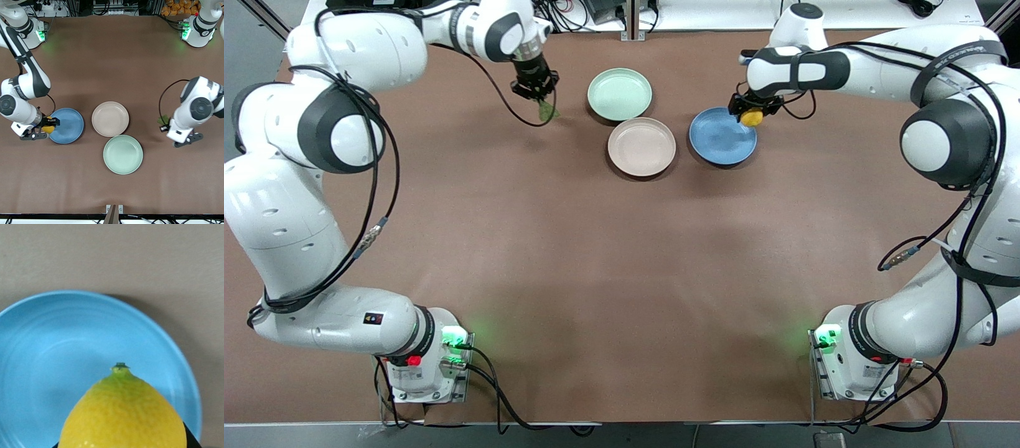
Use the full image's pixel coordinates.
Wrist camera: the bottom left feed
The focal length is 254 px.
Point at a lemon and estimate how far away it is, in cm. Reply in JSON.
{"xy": [123, 438], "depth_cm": 9.6}
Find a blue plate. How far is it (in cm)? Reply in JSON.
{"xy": [23, 368], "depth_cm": 21.8}
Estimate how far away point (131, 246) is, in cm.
20.1
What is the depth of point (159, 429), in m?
0.102
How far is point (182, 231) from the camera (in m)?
0.195
